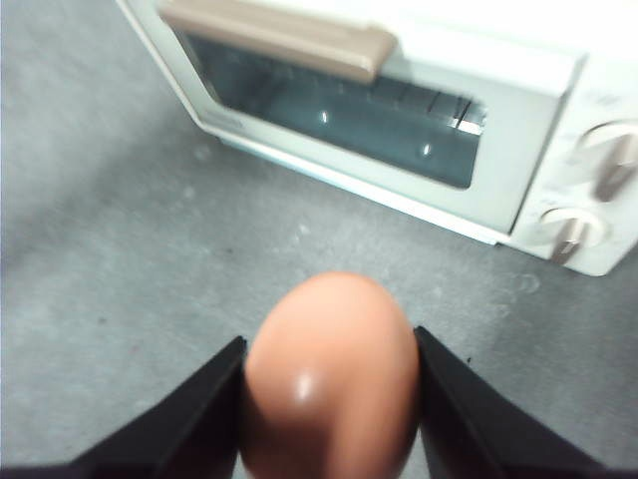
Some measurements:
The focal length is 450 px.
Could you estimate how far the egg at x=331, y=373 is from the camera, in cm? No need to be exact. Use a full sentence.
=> The egg at x=331, y=373 sits 9cm from the camera.
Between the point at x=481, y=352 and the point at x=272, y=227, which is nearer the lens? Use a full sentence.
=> The nearer to the camera, of the point at x=272, y=227 and the point at x=481, y=352, is the point at x=481, y=352.
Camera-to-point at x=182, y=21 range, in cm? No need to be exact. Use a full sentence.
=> From the lens, the point at x=182, y=21 is about 26cm away.
